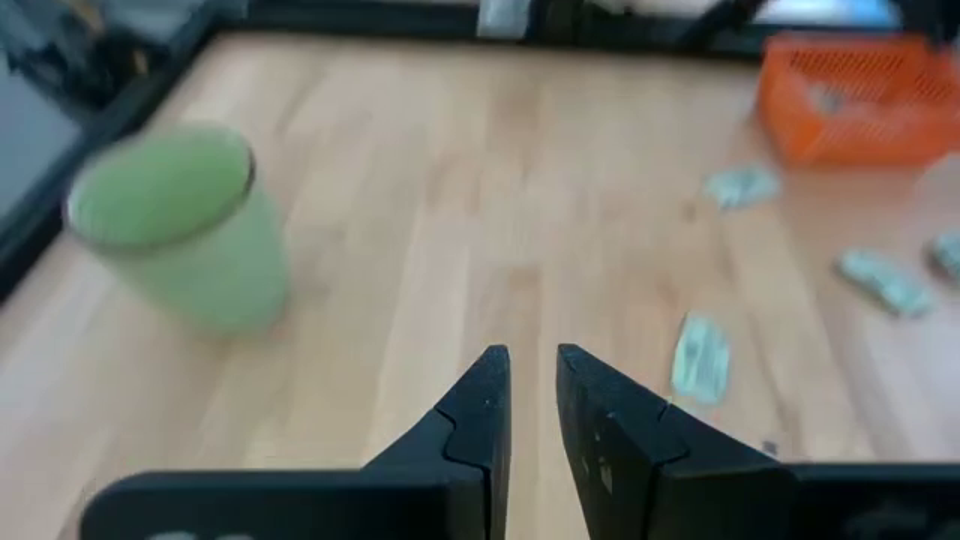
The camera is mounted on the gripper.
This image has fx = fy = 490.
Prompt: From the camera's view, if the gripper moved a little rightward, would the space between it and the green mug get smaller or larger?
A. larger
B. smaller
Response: A. larger

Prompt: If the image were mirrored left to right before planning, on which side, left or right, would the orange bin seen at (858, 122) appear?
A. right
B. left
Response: B. left

